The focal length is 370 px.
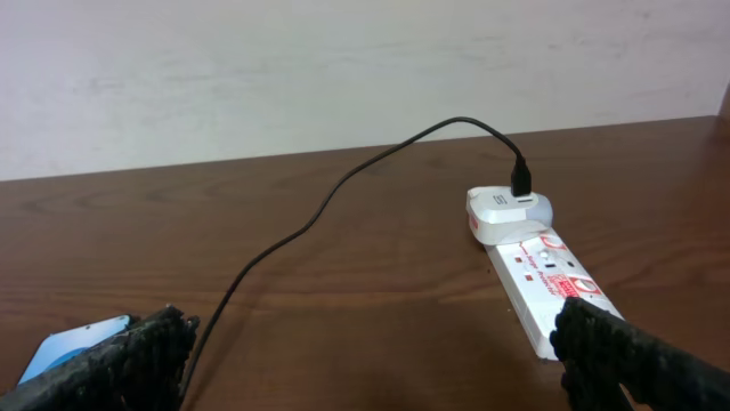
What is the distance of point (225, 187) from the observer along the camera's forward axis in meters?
0.545

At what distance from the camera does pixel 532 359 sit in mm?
262

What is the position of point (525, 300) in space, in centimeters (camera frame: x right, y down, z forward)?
(12.3, 7.3, 27.7)

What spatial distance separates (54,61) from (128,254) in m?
0.353

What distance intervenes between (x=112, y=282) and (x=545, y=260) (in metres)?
0.426

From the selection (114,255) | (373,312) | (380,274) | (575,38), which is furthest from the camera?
(575,38)

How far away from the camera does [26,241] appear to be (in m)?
0.476

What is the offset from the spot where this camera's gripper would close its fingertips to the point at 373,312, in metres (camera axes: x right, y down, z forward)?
(0.011, 0.057, 0.220)

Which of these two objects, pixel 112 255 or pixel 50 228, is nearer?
pixel 112 255

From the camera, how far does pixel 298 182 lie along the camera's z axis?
535 millimetres

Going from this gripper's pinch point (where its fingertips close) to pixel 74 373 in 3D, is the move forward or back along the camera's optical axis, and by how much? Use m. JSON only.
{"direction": "back", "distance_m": 0.032}

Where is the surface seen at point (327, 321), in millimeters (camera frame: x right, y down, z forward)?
(-28, 99, 312)

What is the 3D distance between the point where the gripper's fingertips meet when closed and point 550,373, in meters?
0.218

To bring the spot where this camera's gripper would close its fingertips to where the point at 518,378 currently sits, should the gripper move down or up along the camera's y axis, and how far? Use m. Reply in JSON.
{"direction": "down", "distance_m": 0.084}

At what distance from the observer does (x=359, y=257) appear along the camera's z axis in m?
0.378

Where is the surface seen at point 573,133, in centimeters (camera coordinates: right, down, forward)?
(33.7, -11.3, 58.5)

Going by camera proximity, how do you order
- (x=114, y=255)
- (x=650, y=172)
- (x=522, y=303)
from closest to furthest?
(x=522, y=303) → (x=114, y=255) → (x=650, y=172)

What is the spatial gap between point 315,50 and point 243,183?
0.729 feet

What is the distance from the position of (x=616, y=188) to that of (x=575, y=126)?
20.2cm

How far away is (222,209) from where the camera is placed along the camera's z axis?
0.490 meters

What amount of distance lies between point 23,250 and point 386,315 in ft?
1.538

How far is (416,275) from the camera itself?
346 mm

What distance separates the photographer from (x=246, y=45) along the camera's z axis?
0.538 m

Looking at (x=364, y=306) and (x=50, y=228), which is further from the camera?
(x=50, y=228)

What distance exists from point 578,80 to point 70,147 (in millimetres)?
835

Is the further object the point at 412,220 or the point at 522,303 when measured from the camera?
the point at 412,220

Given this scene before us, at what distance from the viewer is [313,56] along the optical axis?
547 mm
